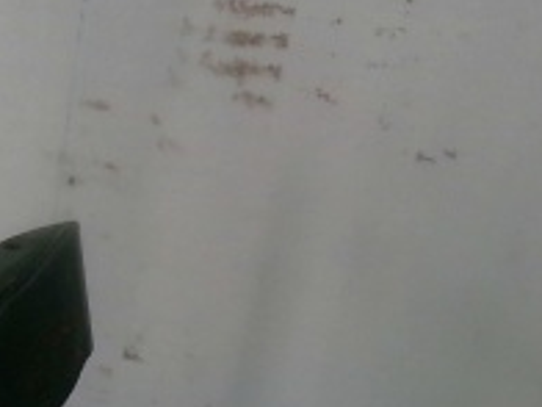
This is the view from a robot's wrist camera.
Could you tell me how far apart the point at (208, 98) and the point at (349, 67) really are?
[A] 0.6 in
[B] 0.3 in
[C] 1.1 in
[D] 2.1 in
[D] 2.1 in
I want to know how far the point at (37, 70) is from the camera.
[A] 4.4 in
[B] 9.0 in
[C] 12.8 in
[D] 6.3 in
[B] 9.0 in
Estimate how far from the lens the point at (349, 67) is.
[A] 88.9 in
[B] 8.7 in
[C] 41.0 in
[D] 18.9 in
[B] 8.7 in
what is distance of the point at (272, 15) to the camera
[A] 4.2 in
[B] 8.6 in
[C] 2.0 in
[B] 8.6 in
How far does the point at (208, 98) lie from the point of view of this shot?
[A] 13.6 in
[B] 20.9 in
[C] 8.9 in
[C] 8.9 in
